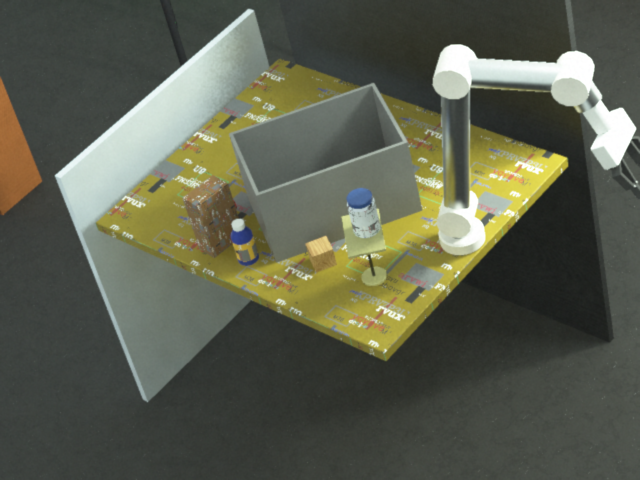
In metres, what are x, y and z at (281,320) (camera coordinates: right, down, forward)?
(-0.112, 0.235, 5.246)

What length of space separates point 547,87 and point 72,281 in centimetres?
212.9

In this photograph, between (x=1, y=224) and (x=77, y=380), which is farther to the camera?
(x=1, y=224)

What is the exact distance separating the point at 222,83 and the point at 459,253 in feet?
3.319

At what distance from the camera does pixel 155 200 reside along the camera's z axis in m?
4.621

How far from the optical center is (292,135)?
4453mm

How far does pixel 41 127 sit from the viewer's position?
6175 mm

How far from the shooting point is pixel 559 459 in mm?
4663

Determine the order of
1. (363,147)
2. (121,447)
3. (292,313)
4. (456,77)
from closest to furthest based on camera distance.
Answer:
(456,77), (292,313), (363,147), (121,447)

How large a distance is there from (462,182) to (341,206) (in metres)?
0.338

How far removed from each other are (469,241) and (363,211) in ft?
0.992

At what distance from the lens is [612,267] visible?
5.135 metres

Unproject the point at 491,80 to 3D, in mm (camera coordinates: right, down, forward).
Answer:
(372, -346, 3898)

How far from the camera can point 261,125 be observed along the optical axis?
4.407 meters

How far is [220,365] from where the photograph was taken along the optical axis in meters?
5.160

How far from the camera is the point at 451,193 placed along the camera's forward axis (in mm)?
4141
